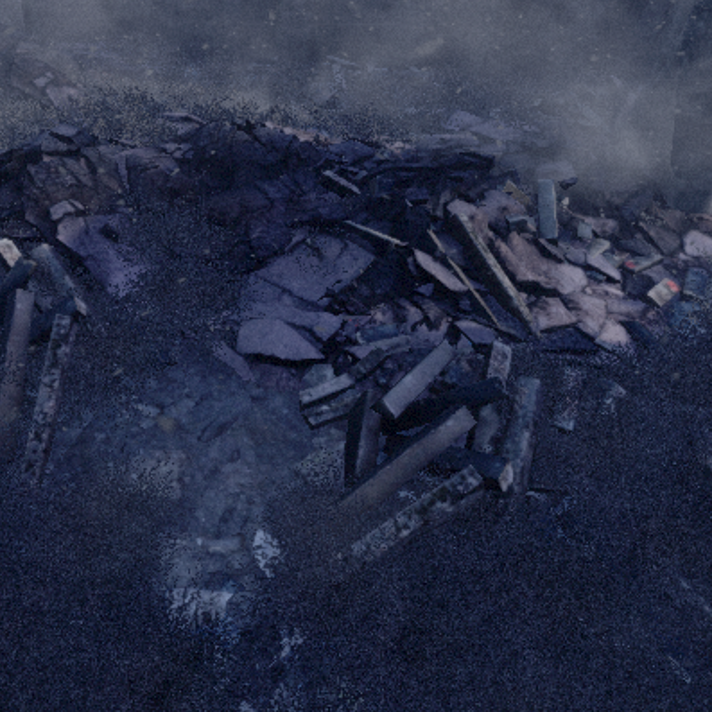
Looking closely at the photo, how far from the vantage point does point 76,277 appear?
18.8 ft

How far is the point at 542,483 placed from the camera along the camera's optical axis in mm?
5074

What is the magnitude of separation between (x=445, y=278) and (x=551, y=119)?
6.27m

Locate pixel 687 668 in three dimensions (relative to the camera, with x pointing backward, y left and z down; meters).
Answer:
(-4.22, -2.05, 1.93)

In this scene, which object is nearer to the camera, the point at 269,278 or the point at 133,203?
the point at 269,278

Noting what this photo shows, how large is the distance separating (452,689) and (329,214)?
4858 mm

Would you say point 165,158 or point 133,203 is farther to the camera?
point 165,158

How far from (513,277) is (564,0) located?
9.29 m

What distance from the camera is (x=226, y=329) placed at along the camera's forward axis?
5697 millimetres

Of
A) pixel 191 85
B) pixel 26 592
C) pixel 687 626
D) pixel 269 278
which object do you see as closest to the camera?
pixel 26 592

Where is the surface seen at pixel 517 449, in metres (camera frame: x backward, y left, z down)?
(-4.99, -1.27, 0.71)

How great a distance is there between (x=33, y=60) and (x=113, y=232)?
545 centimetres

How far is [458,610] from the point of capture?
13.0 ft

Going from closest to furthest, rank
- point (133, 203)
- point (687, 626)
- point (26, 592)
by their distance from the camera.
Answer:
1. point (26, 592)
2. point (687, 626)
3. point (133, 203)

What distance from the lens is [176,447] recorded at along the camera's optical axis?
15.4 feet

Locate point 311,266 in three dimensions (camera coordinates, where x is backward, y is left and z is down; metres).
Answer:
(-6.43, 0.53, -1.04)

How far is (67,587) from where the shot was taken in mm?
3659

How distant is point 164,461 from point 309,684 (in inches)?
73.3

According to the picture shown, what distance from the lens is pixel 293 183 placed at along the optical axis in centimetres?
735

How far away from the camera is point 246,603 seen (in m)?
3.98

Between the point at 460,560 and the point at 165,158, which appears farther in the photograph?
the point at 165,158

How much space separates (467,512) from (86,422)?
3.18 metres

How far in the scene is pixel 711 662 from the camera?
14.2 ft
